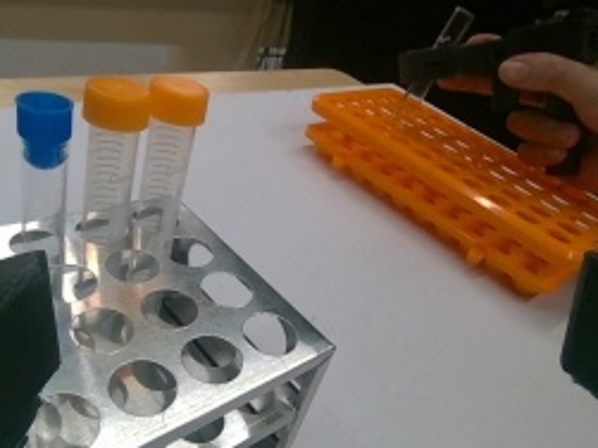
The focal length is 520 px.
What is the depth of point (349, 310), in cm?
30.6
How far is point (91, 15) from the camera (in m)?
1.544
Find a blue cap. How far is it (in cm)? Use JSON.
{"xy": [41, 108], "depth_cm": 15.3}
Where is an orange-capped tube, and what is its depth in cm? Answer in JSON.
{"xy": [179, 96], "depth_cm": 17.1}
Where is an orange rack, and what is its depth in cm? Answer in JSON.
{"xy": [522, 222], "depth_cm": 34.3}
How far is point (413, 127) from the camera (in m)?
0.441
